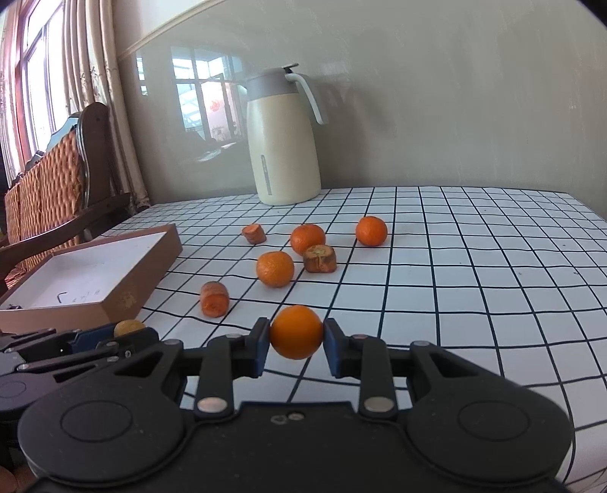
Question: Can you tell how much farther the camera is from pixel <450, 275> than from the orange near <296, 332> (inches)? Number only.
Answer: 5.3

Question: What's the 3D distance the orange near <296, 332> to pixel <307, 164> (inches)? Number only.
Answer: 17.8

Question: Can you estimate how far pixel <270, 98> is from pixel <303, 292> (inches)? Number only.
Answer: 14.8

